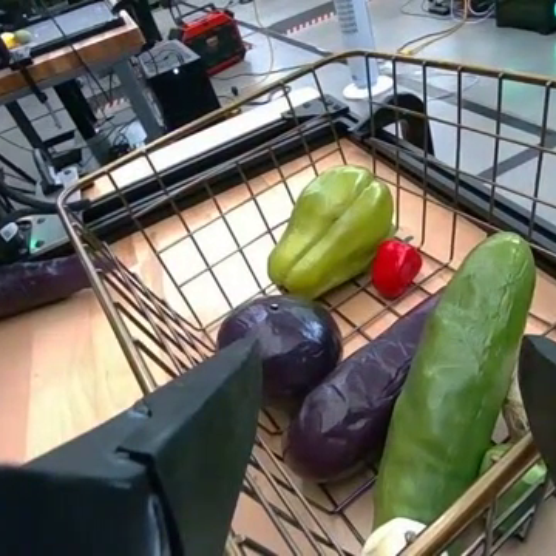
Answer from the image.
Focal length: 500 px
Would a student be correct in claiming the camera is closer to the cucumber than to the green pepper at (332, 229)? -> yes
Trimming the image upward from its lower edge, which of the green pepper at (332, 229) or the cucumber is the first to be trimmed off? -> the cucumber
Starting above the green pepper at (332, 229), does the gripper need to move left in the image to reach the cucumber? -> no
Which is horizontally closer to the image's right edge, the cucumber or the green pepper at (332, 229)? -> the cucumber
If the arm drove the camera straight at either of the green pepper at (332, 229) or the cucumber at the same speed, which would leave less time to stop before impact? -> the cucumber
